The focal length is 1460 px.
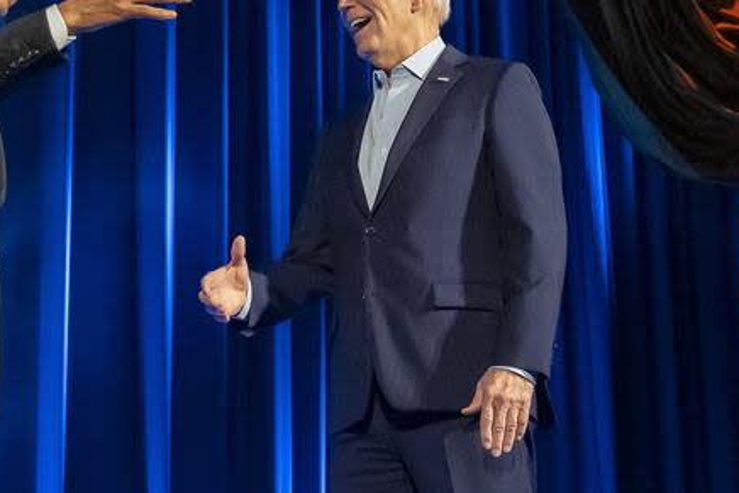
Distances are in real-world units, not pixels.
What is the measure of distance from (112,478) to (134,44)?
3.73ft

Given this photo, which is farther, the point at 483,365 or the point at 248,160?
the point at 248,160

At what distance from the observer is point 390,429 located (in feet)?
7.54

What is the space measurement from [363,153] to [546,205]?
0.39 metres

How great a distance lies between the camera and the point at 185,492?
3.70 meters

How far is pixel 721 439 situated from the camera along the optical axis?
4.40 m

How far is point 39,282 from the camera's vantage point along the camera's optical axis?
12.0 ft

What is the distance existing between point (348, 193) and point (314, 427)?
151 cm

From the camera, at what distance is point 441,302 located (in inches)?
90.7

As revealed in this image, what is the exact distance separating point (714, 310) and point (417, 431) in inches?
94.7

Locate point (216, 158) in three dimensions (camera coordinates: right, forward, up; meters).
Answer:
(-0.41, 3.91, 0.24)

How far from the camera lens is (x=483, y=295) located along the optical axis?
233cm

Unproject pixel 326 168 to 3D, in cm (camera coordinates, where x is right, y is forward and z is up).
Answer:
(-8, 263, 14)

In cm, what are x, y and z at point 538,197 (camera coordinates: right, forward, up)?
(27, 234, 8)

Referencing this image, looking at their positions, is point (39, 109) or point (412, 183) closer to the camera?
point (412, 183)

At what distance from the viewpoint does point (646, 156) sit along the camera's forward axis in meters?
4.47

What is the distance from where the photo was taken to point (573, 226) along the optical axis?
4399 mm

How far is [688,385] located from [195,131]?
1.70 meters

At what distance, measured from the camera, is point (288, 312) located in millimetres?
2581

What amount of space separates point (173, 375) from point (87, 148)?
2.07ft

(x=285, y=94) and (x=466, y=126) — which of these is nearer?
(x=466, y=126)
